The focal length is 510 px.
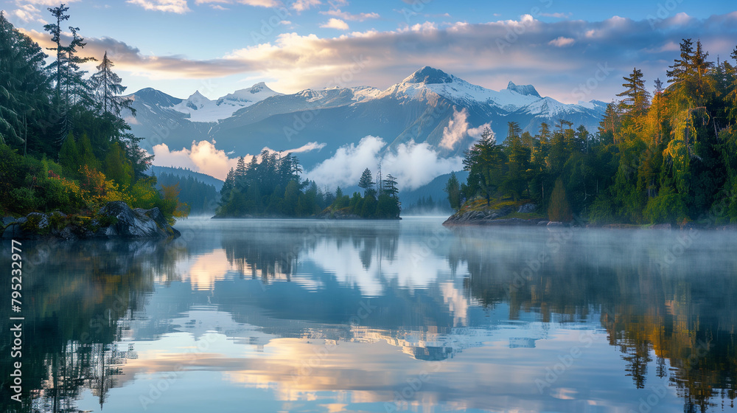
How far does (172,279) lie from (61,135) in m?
58.9

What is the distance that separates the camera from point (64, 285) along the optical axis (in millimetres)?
20828

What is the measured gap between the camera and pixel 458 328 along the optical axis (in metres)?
14.4

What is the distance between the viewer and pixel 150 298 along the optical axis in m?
18.9

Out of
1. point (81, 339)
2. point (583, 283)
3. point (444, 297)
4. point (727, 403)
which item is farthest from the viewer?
point (583, 283)

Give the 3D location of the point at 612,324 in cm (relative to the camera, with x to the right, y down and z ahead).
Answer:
(695, 337, 1462)

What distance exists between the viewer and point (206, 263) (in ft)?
106

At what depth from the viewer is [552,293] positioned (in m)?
20.3

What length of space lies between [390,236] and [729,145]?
48665 mm

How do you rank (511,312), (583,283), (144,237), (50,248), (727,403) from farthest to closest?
(144,237) > (50,248) > (583,283) > (511,312) > (727,403)

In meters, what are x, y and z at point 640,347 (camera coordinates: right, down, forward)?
(6.41, 3.33, 12.10)

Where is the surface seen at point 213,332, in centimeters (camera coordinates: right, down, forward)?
(-416, 339, 1375)

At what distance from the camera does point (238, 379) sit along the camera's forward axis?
983cm

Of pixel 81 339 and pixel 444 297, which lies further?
pixel 444 297

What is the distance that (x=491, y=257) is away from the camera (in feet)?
119

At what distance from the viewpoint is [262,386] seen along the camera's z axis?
31.1 ft

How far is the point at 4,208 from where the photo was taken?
5144 centimetres

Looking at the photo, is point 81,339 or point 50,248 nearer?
point 81,339

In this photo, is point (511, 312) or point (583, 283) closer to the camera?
point (511, 312)

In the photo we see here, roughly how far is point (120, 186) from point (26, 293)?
176 feet

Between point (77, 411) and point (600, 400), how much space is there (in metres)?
8.72

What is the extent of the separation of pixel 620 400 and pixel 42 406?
31.7 ft

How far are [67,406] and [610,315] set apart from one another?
14.6m
